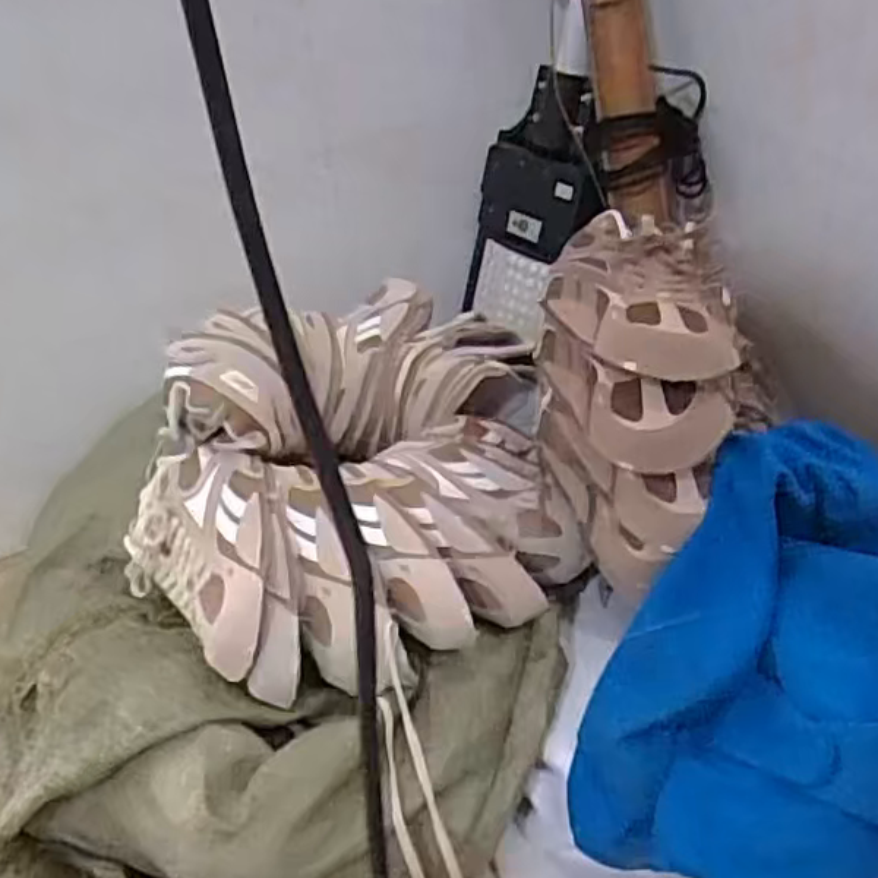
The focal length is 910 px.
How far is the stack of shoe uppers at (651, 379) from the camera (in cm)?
78.5
